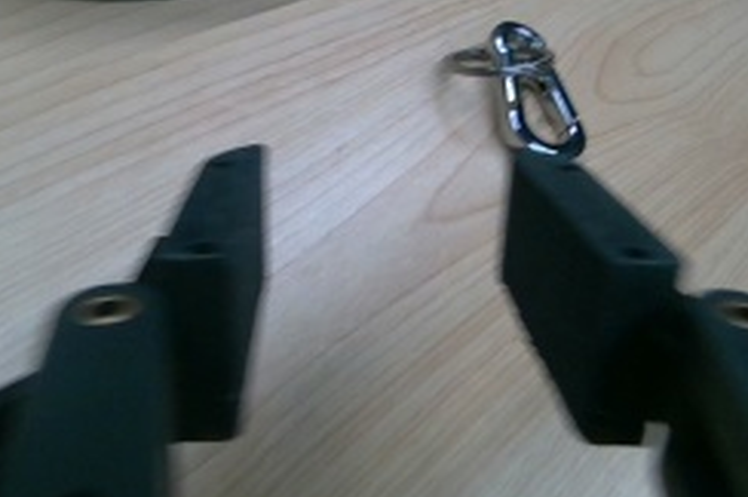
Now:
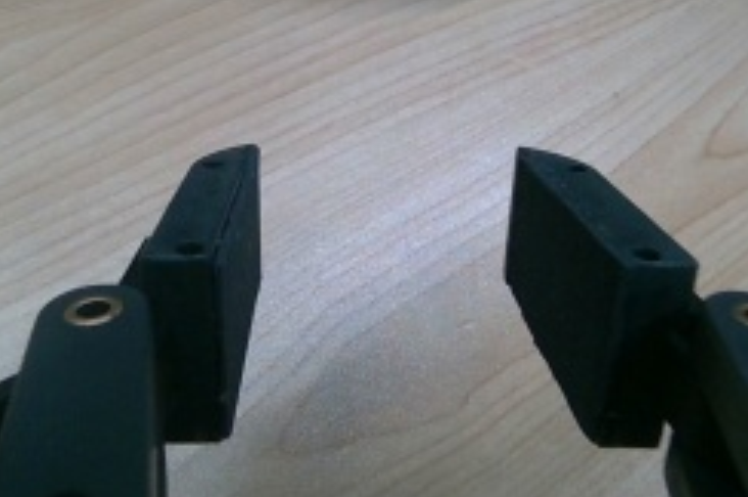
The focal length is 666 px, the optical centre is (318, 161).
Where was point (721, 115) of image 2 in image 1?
[451, 170]
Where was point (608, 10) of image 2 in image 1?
[353, 46]
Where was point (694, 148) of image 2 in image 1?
[414, 211]
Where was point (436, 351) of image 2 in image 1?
hidden
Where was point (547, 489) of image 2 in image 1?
out of view
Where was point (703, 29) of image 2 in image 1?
[451, 69]
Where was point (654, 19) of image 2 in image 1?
[401, 58]
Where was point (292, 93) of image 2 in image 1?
out of view
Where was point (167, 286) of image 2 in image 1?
on the gripper
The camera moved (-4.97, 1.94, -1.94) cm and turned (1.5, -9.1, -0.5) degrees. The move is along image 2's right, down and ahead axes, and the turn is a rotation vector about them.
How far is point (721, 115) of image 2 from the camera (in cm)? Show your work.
In image 1: (451, 170)
Lens distortion: small
With the camera's turn undone = (451, 170) rotated by (-1.5, 9.1, 0.5) degrees = (566, 190)
Shift in x = 566 - 721 = -155 px
Pixels from centre = 566 - 318 = 248 px
Depth = (focal length * move right - pixels from centre * move ahead) / shift = (666 * (-4.97) - 248 * (-1.94)) / (-155) = (-3310.02 - (-481.12)) / (-155) = -2828.9 / (-155) = 18.3 cm
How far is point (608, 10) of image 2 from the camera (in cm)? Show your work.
In image 1: (353, 46)
Lens distortion: small
With the camera's turn undone = (353, 46) rotated by (-1.5, 9.1, 0.5) degrees = (461, 62)
Shift in x = 461 - 608 = -147 px
Pixels from centre = 461 - 318 = 143 px
Depth = (focal length * move right - pixels from centre * move ahead) / shift = (666 * (-4.97) - 143 * (-1.94)) / (-147) = (-3310.02 - (-277.42)) / (-147) = -3032.6 / (-147) = 20.6 cm
